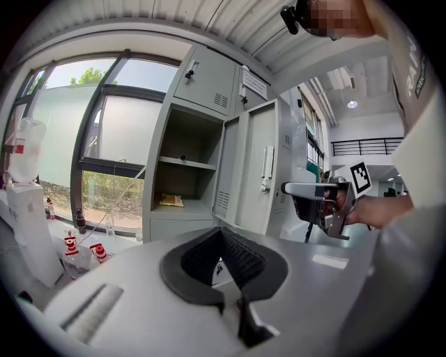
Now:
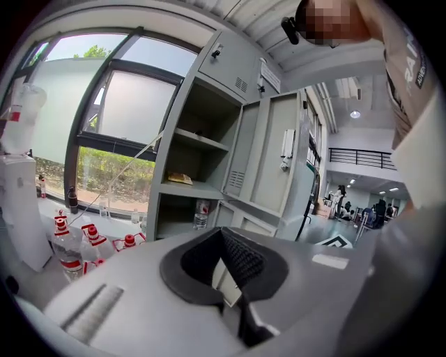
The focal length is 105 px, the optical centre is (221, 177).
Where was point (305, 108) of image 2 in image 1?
[300, 107]
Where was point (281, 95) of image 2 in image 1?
[258, 108]
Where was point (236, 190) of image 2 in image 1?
[223, 210]
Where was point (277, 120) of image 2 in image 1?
[256, 137]
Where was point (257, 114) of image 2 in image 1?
[237, 131]
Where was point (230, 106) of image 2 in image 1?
[213, 124]
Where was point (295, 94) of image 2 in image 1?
[272, 104]
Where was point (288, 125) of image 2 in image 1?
[268, 142]
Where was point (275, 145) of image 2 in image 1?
[256, 164]
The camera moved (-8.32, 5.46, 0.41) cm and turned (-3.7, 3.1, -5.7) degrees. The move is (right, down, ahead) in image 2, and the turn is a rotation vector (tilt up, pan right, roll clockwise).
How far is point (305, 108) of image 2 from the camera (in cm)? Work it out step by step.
In image 1: (300, 107)
Lens distortion: too large to triangulate
Depth ≈ 183.5 cm
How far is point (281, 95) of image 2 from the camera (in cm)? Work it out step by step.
In image 1: (258, 108)
Lens distortion: too large to triangulate
Depth ≈ 29.9 cm
